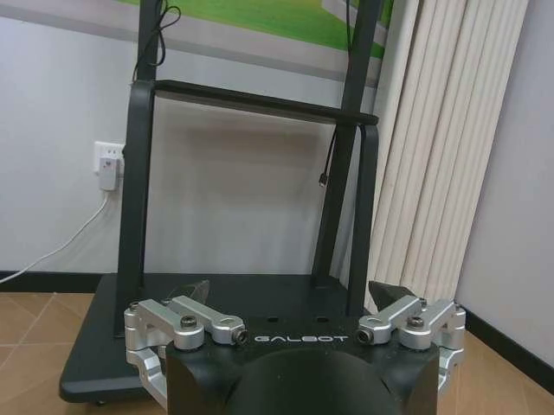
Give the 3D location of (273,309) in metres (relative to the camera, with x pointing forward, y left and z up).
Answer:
(0.861, -0.005, -0.255)

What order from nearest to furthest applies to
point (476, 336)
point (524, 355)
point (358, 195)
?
point (358, 195), point (524, 355), point (476, 336)

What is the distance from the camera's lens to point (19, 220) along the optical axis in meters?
0.885

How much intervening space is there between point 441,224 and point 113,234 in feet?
3.148

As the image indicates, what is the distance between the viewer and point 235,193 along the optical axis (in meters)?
1.005

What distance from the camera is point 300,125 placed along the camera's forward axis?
100.0 cm

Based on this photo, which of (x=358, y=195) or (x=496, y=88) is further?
(x=496, y=88)

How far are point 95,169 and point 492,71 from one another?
1.116 metres

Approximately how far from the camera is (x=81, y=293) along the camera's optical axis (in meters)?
0.957

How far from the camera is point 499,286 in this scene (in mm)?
986

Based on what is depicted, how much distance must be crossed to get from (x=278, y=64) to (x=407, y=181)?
0.488m

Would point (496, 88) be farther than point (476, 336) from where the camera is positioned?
No

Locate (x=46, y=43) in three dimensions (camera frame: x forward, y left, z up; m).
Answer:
(0.801, 0.533, 0.396)

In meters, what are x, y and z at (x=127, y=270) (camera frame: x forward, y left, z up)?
(0.665, 0.282, -0.119)

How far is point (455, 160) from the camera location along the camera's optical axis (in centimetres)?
97.9

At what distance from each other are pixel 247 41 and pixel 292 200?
46.4 cm

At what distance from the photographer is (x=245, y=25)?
0.893 meters

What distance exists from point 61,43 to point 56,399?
2.555ft

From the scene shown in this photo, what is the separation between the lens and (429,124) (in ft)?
3.058

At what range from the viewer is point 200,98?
67.3 cm

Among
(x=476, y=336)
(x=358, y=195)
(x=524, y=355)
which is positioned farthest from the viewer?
(x=476, y=336)

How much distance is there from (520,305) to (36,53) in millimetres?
1402

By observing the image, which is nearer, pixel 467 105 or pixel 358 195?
pixel 358 195
